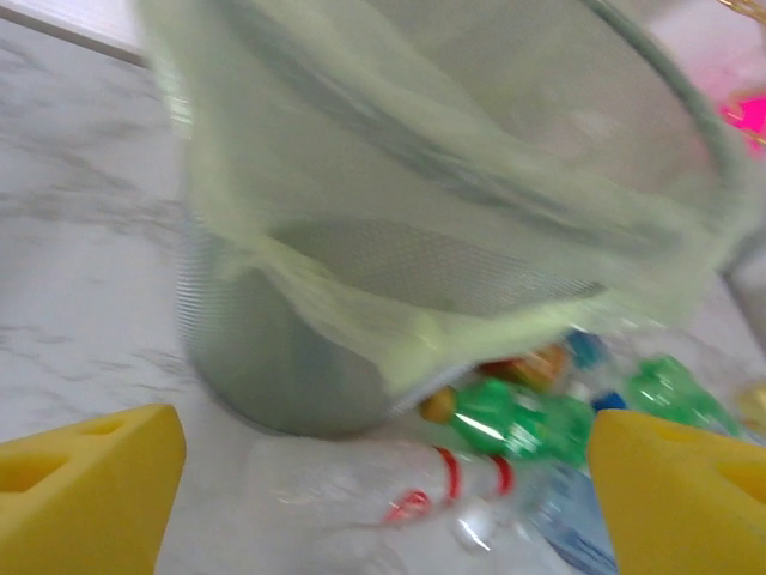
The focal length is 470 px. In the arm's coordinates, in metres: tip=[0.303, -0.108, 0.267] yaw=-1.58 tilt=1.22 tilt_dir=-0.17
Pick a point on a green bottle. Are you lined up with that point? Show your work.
Green bottle: at (506, 419)
Where the gripper would land, going straight down: (211, 572)
Offset right in the image ≈ 0.191 m
Offset up in the image ≈ 0.111 m
Image right, in the arm's axes = (cos(yaw), sin(yaw)) = (cos(-1.58), sin(-1.58)) = (-0.009, -1.000)
Image up, in the arm's axes = (-sin(yaw), cos(yaw)) = (1.000, -0.009)
Move = offset right × image right + offset up × image up = 0.191 × (-0.009, -1.000) + 0.111 × (1.000, -0.009) = (0.109, -0.192) m
Goal = tip + move = (0.303, -0.108) + (0.109, -0.192) = (0.412, -0.300) m
Distance to move = √(0.109² + (-0.192)²) = 0.221 m
Lined up (within 0.02 m)? 0.221 ≥ 0.02, so no
